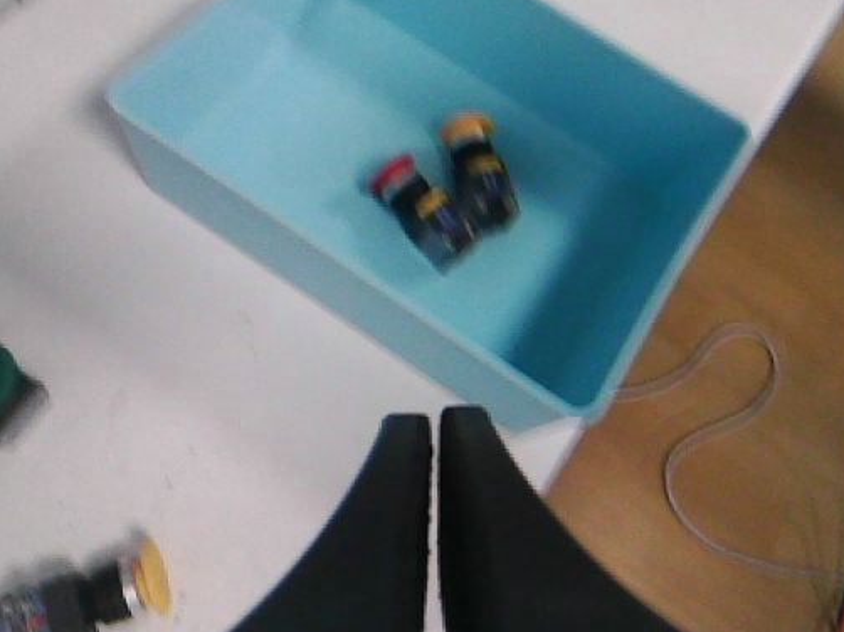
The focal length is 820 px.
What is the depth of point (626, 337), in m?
0.439
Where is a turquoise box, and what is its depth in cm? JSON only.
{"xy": [330, 66], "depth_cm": 59.4}
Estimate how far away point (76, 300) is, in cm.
48.5
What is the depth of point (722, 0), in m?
0.720
